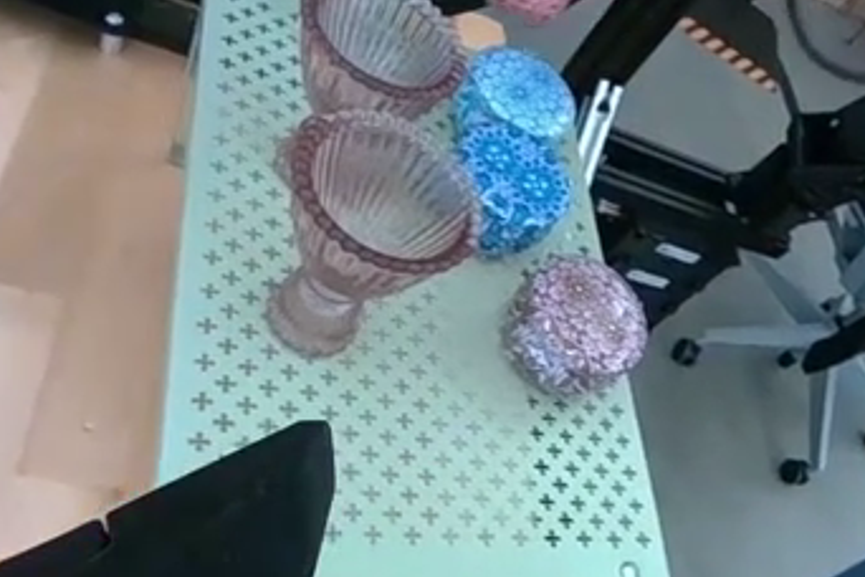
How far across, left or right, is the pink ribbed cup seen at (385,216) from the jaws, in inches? left 2.4 in
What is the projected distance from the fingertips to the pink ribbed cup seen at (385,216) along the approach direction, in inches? 7.1 in
